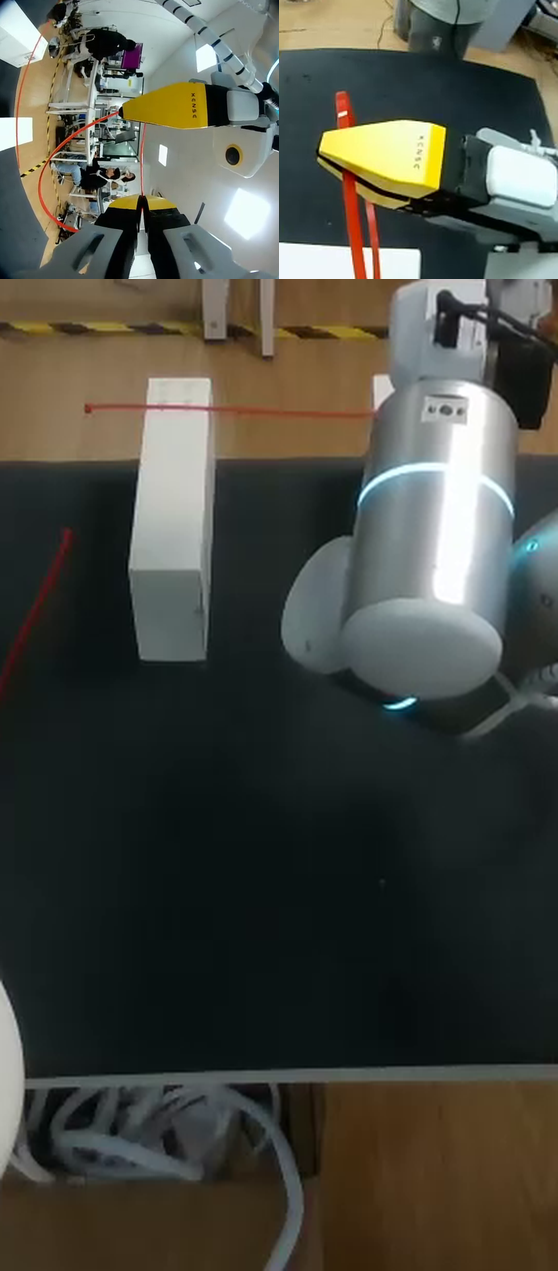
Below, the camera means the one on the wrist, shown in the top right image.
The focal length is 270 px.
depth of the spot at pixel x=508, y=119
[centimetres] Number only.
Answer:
62.5
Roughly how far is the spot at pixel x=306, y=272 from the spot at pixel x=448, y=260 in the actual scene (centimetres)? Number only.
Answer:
26.0
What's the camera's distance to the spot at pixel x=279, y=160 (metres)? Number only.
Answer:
0.459
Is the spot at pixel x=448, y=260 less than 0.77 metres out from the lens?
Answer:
Yes.
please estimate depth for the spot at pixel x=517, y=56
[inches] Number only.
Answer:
79.2
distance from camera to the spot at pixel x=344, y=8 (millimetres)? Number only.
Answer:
1844
